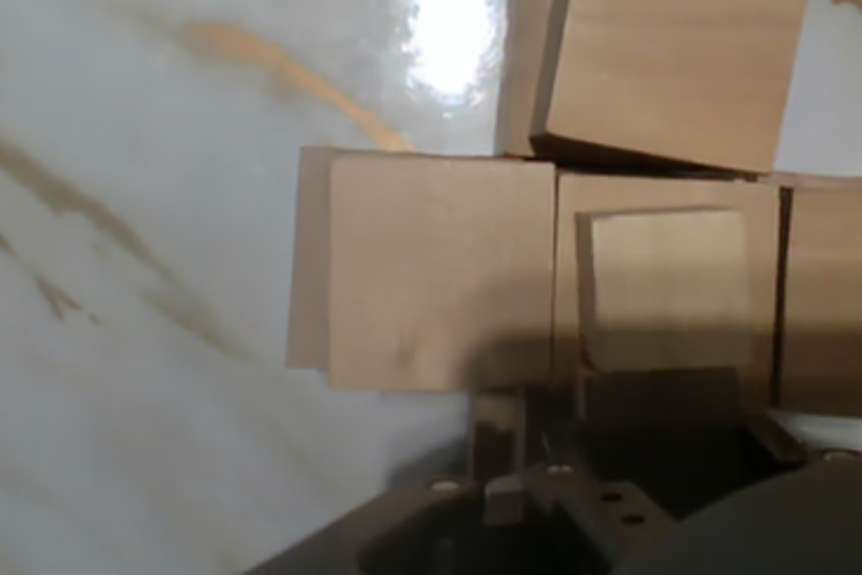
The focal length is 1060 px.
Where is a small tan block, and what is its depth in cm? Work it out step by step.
Location: (679, 3)
Edge pixels: (549, 32), (790, 76)
Size in pixels = sqrt((790 - 549)^2 + (76 - 32)^2) = 245 px
True size ≈ 5.2 cm
Distance = focal length * true size / size in pixels = 1060 * 5.2 / 245 = 22.5 cm
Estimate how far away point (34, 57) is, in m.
0.333
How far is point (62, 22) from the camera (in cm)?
33.3
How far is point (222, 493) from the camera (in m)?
0.337
